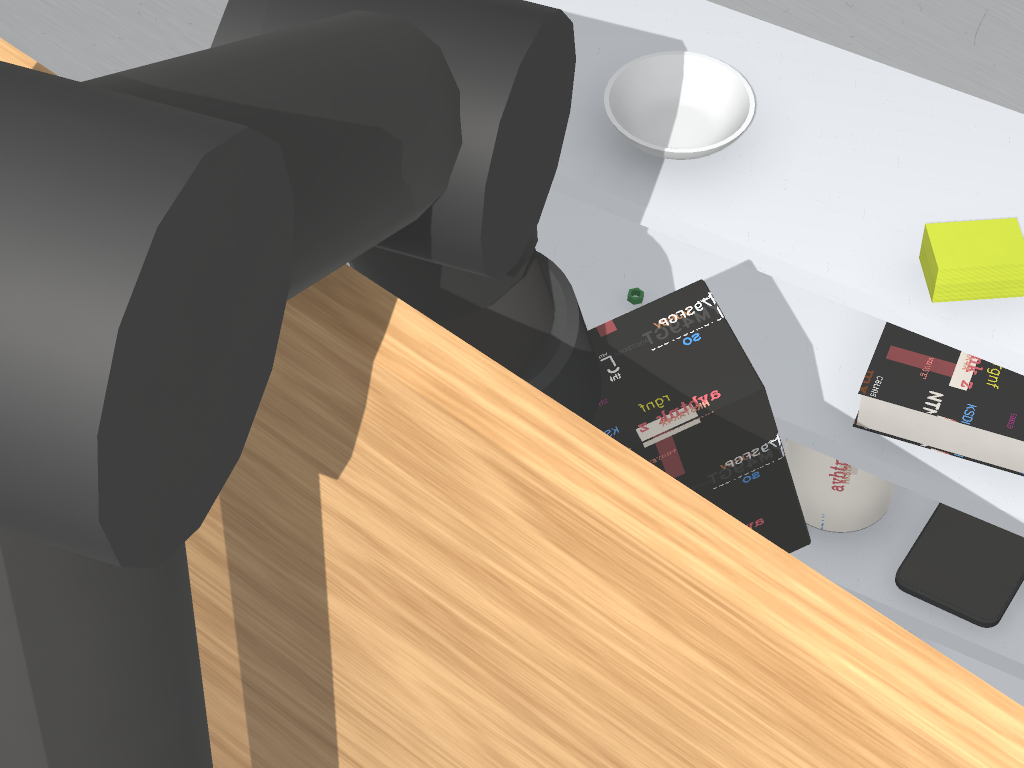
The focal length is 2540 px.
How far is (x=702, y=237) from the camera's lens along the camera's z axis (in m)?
1.476

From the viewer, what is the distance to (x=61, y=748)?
19.23 inches

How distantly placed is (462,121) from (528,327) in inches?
5.37

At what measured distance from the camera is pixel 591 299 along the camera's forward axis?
1.615 metres

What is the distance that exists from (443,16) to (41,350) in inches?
12.26

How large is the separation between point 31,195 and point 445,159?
26.7cm

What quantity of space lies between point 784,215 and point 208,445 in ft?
3.488

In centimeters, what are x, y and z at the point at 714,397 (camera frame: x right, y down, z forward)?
(7.2, 0.5, 89.9)

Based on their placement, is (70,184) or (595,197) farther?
(595,197)

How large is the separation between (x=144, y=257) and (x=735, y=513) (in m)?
0.570

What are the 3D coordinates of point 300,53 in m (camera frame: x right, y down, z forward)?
(-0.049, -0.076, 0.582)

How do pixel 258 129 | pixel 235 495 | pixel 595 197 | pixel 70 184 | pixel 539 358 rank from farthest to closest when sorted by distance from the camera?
1. pixel 595 197
2. pixel 539 358
3. pixel 235 495
4. pixel 258 129
5. pixel 70 184

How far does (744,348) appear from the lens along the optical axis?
62.54 inches

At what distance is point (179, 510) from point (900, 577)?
1.230 metres

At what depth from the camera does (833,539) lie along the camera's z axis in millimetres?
1656

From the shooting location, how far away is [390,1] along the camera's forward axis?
68.9cm

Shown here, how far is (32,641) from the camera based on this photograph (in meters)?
0.463

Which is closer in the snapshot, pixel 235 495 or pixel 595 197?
pixel 235 495

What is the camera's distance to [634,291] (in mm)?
1615

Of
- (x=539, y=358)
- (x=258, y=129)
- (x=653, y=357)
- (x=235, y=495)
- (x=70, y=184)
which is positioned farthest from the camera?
(x=653, y=357)

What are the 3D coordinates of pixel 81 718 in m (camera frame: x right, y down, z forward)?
(-0.082, 0.064, 0.484)

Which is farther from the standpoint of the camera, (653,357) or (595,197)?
(595,197)

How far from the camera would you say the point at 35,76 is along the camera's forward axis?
0.426 metres
